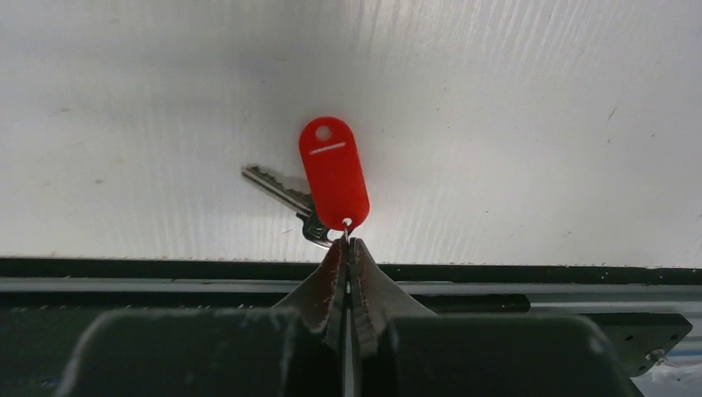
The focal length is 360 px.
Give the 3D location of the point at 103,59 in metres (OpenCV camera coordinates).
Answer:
(-0.082, -0.047, 0.117)

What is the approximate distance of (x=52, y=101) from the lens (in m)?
0.122

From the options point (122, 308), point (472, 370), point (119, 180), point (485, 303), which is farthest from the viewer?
point (485, 303)

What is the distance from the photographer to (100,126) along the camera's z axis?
0.129 m

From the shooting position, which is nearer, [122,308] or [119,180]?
[119,180]

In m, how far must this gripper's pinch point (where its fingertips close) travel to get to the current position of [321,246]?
0.029

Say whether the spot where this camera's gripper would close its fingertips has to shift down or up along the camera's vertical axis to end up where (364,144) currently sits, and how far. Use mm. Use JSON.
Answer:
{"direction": "up", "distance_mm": 41}

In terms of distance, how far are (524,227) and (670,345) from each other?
186mm

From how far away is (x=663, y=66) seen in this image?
145 mm

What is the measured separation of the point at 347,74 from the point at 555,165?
10.7 cm

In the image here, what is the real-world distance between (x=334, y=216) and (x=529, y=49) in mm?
100

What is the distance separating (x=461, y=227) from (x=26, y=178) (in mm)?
187

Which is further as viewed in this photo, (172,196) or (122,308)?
(122,308)

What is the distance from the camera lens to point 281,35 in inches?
4.72

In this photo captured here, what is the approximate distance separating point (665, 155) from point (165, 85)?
223mm

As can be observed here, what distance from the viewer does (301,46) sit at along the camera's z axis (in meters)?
0.123

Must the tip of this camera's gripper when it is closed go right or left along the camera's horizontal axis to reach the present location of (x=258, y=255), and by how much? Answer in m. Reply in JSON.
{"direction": "left", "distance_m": 0.044}

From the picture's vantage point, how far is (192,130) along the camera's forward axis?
5.28 inches

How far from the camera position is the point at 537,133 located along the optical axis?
0.155m

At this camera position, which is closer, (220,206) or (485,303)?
(220,206)

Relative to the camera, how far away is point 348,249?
0.420ft

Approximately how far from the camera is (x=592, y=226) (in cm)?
19.3

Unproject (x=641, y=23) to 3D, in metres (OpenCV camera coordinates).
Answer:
(0.109, -0.067, 0.134)

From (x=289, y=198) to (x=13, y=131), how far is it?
0.330ft

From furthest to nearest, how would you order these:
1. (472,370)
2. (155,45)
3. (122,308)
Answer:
(122,308), (155,45), (472,370)

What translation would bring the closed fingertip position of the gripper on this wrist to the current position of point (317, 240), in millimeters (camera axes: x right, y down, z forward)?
(-15, 1, 21)

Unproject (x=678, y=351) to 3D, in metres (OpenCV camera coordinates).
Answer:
(0.245, 0.112, 0.266)
